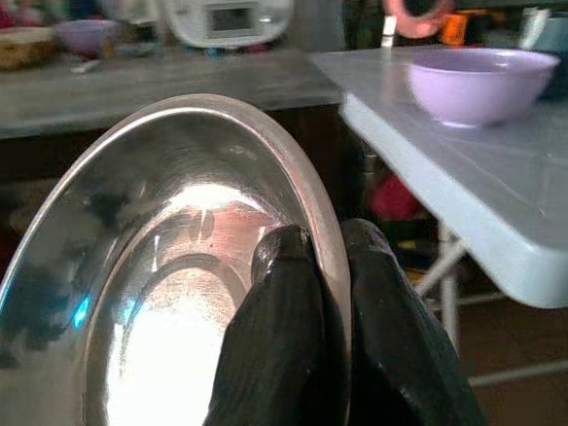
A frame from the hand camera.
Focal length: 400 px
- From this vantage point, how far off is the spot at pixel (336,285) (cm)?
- I'd estimate 7.2 centimeters.
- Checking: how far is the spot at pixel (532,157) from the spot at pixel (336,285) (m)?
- 0.359 meters or so.
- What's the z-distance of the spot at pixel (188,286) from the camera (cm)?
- Estimated at 14.8 centimeters.
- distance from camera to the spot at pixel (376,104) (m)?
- 0.505 meters from the camera.
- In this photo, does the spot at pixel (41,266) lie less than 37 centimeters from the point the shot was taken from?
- yes
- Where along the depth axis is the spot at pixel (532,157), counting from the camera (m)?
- About 0.352 meters from the camera.
